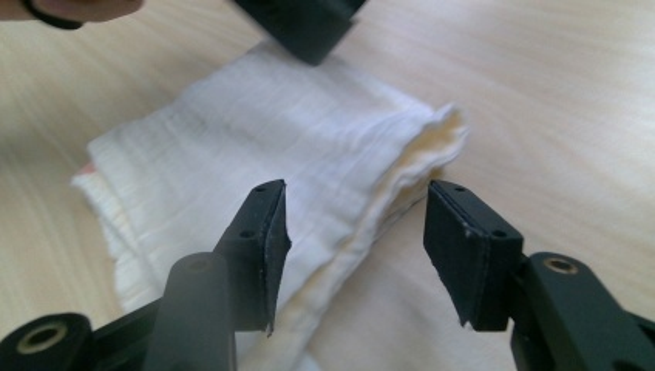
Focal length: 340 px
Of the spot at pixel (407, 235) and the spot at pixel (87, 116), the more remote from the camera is the spot at pixel (87, 116).
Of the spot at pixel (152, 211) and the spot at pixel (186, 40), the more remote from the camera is the spot at pixel (186, 40).
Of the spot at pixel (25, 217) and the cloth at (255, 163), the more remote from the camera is the spot at pixel (25, 217).
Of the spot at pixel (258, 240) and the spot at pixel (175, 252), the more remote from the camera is the spot at pixel (175, 252).
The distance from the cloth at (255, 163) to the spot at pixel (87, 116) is 145 millimetres.
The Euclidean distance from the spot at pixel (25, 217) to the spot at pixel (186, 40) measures 159 millimetres.
